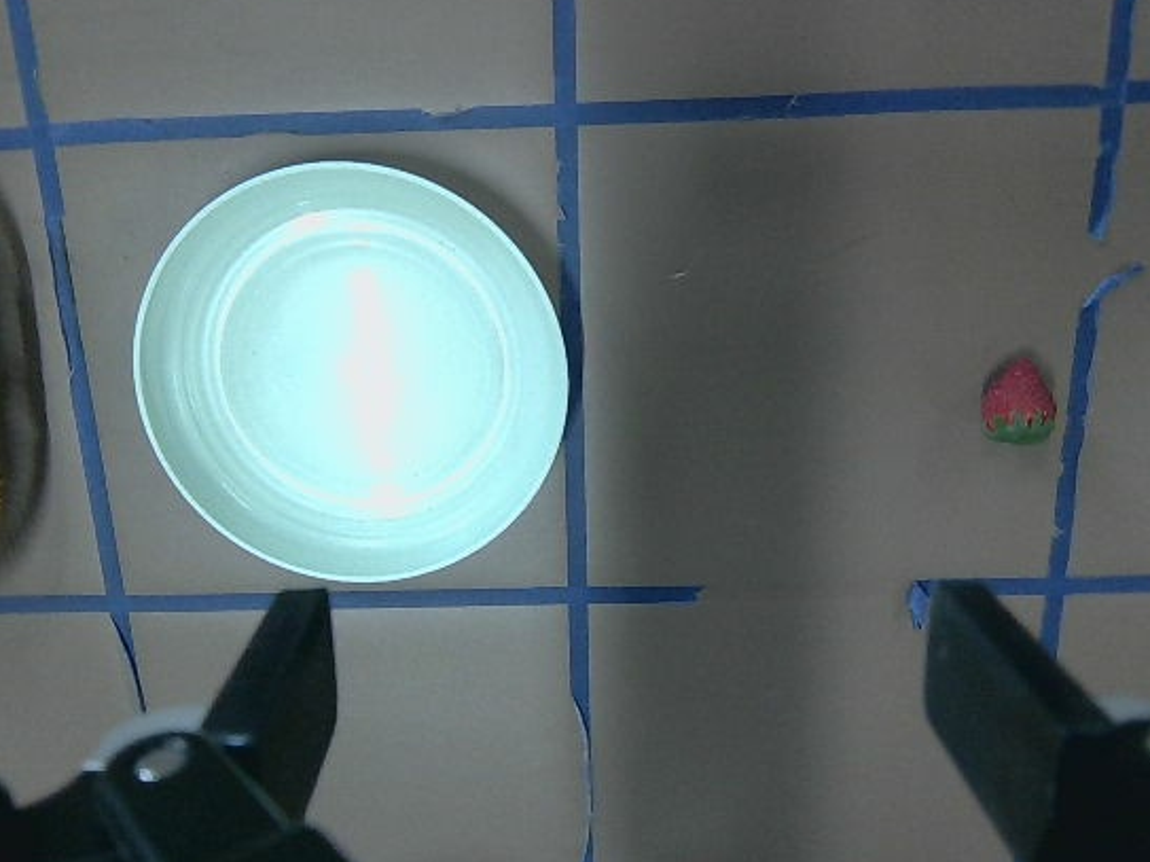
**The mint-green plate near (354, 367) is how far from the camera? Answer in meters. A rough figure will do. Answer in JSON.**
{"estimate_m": 0.47}

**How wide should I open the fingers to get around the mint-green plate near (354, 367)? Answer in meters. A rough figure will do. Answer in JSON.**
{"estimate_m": 0.20}

